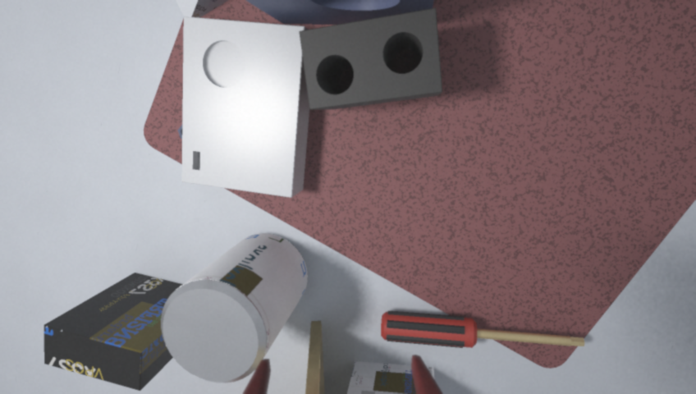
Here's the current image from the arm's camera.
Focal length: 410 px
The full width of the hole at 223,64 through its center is 1.3 in.
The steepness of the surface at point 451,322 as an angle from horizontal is 68 deg.
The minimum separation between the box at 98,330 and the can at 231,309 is 1.0 in.
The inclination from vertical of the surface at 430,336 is 81 deg.
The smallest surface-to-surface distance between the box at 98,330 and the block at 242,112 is 4.2 in.
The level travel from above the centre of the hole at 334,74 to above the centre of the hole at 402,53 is 1.7 in.
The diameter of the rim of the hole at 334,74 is 0.9 in.
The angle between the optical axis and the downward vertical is 15 deg.
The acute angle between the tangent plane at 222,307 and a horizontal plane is 0 deg.
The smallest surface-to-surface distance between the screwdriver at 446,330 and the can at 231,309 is 2.8 in.
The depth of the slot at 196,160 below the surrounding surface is 0.3 in.
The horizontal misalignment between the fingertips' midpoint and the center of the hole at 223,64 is 6.4 in.
